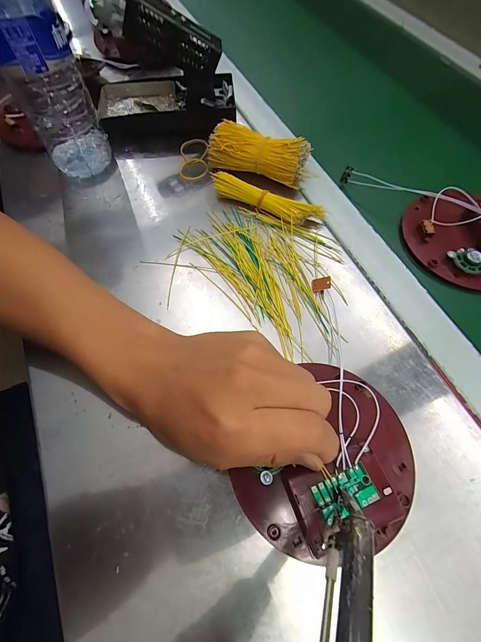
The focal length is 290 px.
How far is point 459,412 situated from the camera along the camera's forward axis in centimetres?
21.6

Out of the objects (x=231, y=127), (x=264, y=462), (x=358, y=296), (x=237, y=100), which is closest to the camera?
(x=264, y=462)

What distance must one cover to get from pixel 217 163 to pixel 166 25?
13.4 centimetres

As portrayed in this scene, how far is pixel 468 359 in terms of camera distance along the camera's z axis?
0.753ft

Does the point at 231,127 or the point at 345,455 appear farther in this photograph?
the point at 231,127

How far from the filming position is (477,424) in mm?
213

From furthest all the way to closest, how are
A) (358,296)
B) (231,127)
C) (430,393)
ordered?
(231,127) → (358,296) → (430,393)

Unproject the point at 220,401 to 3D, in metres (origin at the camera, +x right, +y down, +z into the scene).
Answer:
(-0.010, 0.040, 0.144)

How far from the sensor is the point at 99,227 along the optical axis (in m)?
0.397

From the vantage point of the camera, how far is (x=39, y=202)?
0.347 m

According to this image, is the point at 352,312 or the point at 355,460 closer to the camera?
the point at 355,460

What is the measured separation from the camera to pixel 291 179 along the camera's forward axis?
0.300 metres

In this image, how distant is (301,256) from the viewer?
0.276 m

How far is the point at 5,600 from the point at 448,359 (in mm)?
383

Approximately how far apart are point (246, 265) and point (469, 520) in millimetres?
244

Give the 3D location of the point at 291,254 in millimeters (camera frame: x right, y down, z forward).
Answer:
(48, -62, 275)

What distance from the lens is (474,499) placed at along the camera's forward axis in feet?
0.629

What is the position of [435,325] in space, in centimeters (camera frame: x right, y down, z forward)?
(16.2, 0.3, 24.4)

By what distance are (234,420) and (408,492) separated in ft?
0.445

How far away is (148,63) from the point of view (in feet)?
1.373

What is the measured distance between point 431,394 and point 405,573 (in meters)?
0.115

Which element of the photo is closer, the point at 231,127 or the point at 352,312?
the point at 352,312

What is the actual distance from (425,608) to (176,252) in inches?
12.17
